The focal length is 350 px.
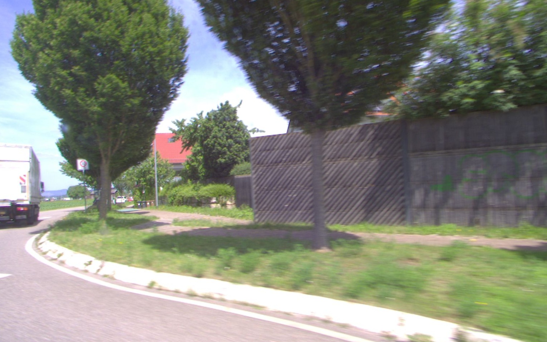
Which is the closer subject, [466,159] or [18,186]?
[466,159]

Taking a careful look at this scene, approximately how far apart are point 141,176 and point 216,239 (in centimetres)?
3958

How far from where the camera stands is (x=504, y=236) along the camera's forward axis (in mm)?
7768

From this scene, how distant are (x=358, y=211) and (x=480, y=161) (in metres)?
3.43

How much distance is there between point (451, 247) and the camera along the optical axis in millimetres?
6389

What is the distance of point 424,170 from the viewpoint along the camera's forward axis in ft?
31.1

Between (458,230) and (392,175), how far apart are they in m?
2.21

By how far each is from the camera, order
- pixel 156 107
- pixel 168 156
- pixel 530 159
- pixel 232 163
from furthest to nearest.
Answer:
1. pixel 168 156
2. pixel 232 163
3. pixel 156 107
4. pixel 530 159

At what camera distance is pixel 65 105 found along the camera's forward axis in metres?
10.3

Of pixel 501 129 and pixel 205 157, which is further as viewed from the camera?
pixel 205 157

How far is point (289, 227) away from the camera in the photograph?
34.7 feet

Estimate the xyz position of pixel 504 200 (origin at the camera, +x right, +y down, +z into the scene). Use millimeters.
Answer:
(5793, 711, 8639)

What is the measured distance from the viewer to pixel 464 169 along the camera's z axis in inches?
356

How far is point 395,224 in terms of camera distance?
9779mm

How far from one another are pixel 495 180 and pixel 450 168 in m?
1.06

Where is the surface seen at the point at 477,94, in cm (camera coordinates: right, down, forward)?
(503, -182, 857)

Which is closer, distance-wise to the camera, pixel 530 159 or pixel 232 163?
pixel 530 159

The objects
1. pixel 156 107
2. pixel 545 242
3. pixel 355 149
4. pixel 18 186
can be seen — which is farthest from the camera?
pixel 18 186

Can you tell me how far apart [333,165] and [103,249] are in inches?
257

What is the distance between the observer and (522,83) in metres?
8.19

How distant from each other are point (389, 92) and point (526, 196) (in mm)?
4852

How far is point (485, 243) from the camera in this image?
7070 mm

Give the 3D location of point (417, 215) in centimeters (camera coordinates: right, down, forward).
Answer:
(397, 118, 956)
